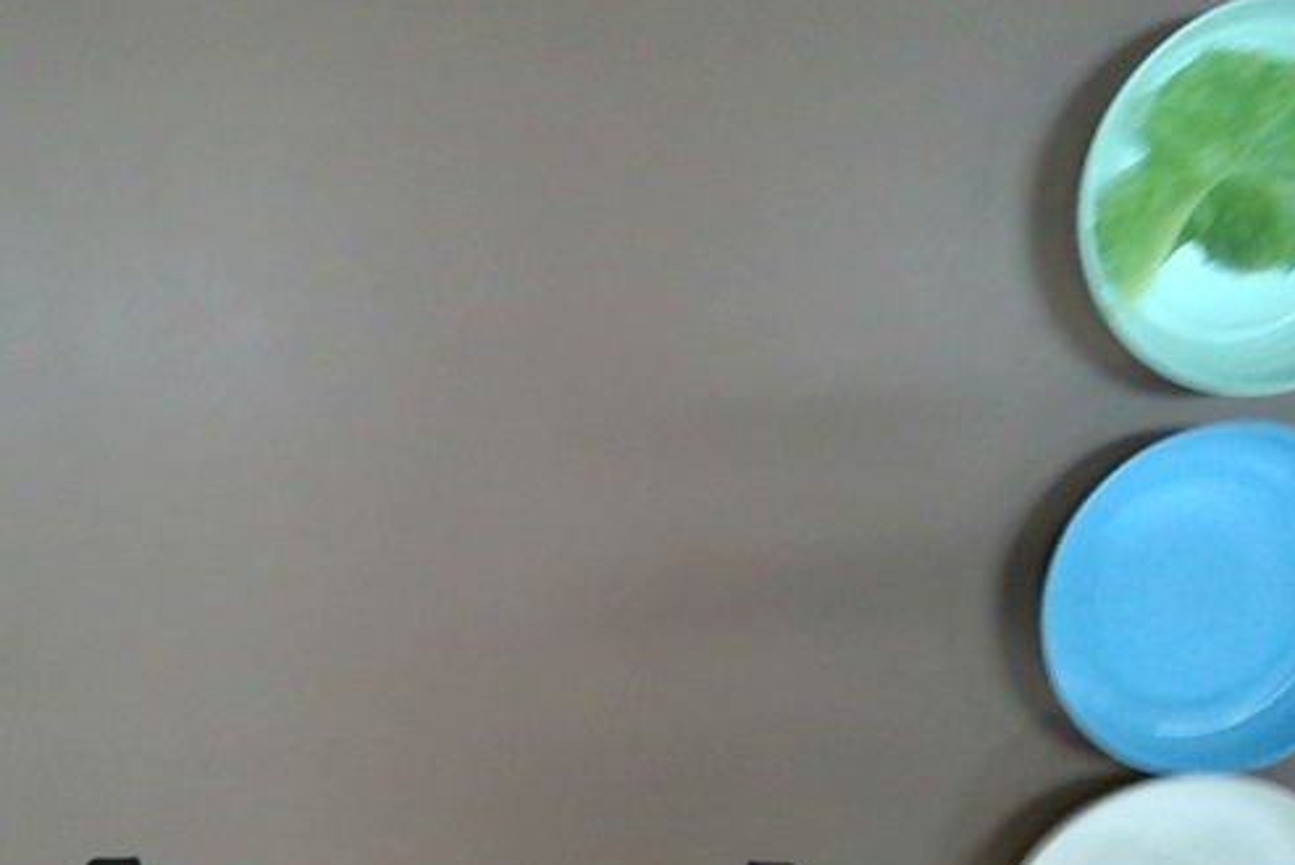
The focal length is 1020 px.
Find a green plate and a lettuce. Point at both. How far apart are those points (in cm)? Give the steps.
Green plate: pixel (1225, 332), depth: about 54.3 cm
Lettuce: pixel (1238, 174), depth: about 51.4 cm
Offset in the image plane: about 7.6 cm
Depth offset = 54.3 - 51.4 = 2.9 cm
Total distance = sqrt(offset in the image plane^2 + depth offset^2) = sqrt(7.6^2 + 2.9^2) = 8.1 cm
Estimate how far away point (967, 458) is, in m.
0.56
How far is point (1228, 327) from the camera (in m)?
0.54
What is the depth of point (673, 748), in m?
0.59
